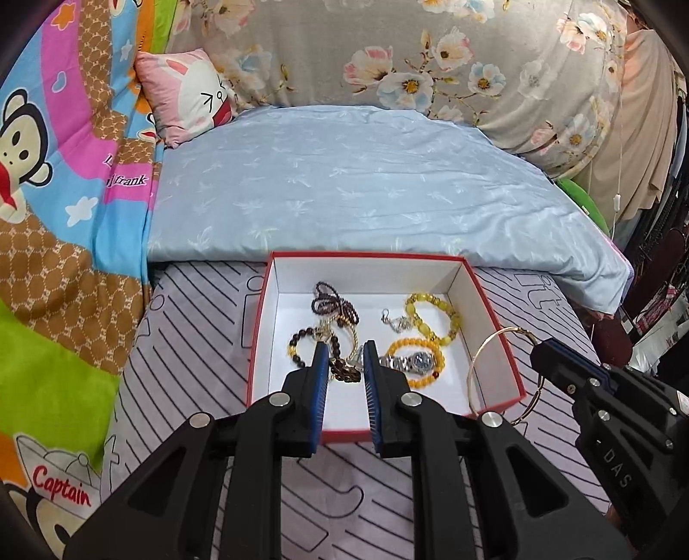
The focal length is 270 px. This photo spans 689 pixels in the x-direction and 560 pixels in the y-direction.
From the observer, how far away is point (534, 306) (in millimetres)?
336

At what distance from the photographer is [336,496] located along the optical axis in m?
0.169

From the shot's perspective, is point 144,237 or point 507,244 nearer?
point 144,237

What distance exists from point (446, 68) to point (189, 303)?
3.602 feet

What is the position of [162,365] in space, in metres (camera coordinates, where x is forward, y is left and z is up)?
(0.228, 0.197, -0.092)

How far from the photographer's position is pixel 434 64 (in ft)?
2.317

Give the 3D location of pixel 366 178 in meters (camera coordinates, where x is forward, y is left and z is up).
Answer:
(0.481, -0.041, 0.194)

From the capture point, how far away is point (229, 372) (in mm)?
238

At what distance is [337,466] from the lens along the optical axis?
18.8 cm

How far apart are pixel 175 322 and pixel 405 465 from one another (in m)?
0.292

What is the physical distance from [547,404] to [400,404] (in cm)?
29.7

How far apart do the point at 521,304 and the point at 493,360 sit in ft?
0.531

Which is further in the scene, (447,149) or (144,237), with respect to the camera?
(447,149)

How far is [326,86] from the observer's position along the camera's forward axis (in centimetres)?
80.0

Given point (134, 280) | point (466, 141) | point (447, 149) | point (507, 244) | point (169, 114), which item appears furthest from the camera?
point (466, 141)

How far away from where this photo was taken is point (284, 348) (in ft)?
0.875

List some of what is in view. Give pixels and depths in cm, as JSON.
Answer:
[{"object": "wristwatch", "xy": [416, 362], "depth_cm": 25.9}]

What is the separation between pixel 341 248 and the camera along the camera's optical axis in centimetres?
33.4
